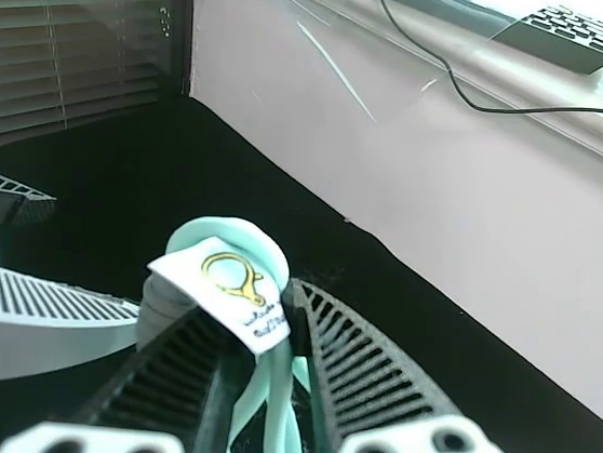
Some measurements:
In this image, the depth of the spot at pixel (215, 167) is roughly 27 inches.
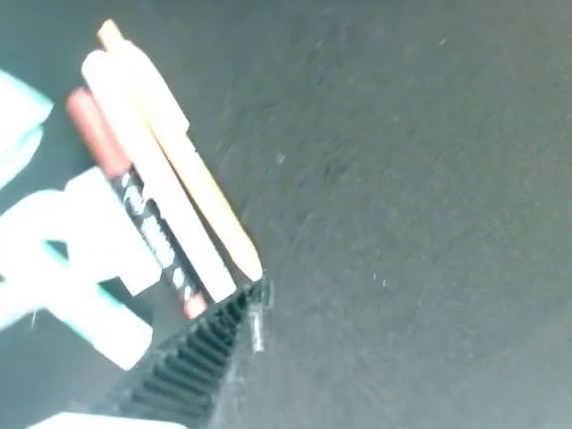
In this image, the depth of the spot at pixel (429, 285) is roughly 11 inches.
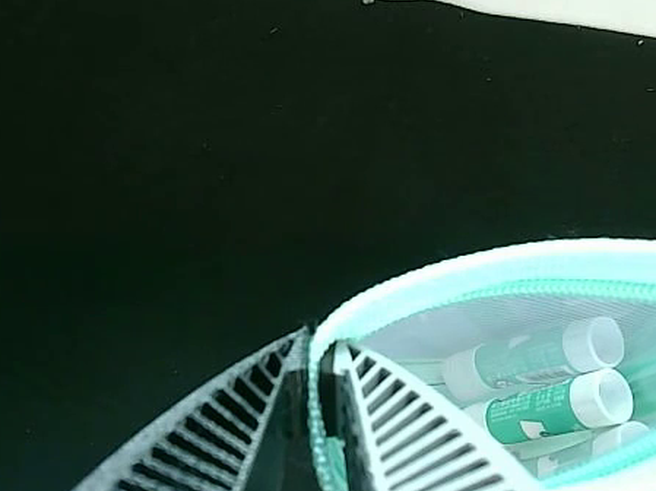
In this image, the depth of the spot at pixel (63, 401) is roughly 13 inches.
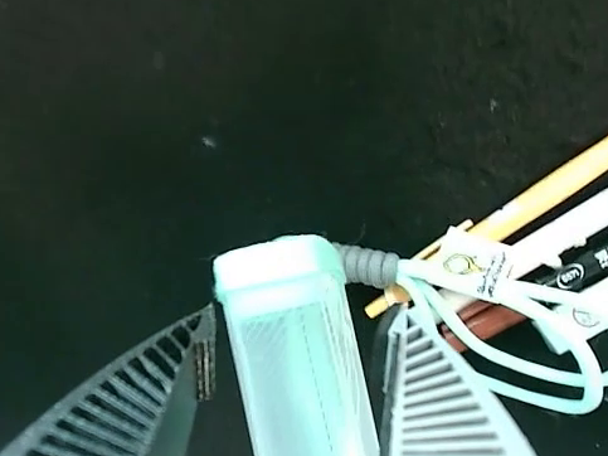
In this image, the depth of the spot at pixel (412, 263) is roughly 11 inches.
